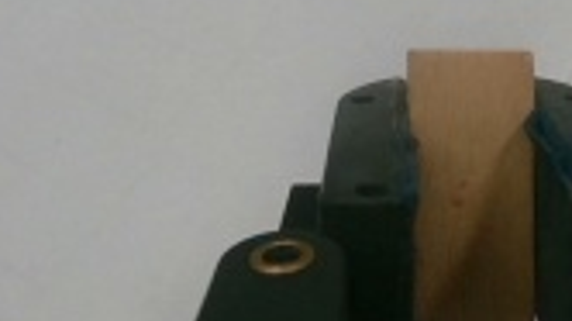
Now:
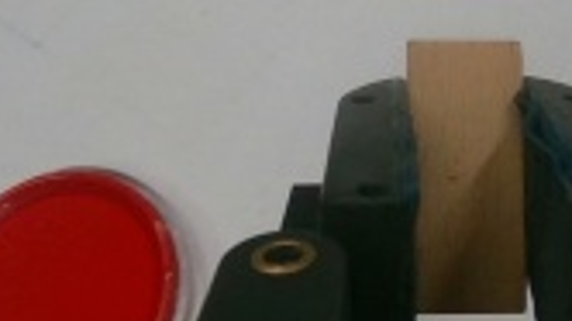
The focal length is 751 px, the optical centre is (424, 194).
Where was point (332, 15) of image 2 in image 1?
[194, 139]
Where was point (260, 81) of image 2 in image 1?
[120, 214]
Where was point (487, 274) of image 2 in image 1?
on the gripper
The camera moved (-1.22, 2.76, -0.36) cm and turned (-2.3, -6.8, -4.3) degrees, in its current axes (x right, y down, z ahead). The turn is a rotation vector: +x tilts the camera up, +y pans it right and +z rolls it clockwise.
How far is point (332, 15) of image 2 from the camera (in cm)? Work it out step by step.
In image 1: (194, 139)
Lens distortion: small
Without the rotation = (194, 139) rotated by (2.3, 6.8, 4.3) degrees = (293, 97)
Shift in y = 97 - 15 = 82 px
Pixels from centre = 97 - 194 = -97 px
Depth = (focal length * move down - pixels from centre * move ahead) / shift = (751 * 2.76 - (-97) * (-0.36)) / 82 = (2072.76 - 34.92) / 82 = 2037.84 / 82 = 24.9 cm
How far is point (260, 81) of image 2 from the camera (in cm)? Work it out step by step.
In image 1: (120, 214)
Lens distortion: small
Without the rotation = (120, 214) rotated by (2.3, 6.8, 4.3) degrees = (220, 165)
Shift in y = 165 - 81 = 84 px
Pixels from centre = 165 - 194 = -29 px
Depth = (focal length * move down - pixels from centre * move ahead) / shift = (751 * 2.76 - (-29) * (-0.36)) / 84 = (2072.76 - 10.44) / 84 = 2062.32 / 84 = 24.6 cm
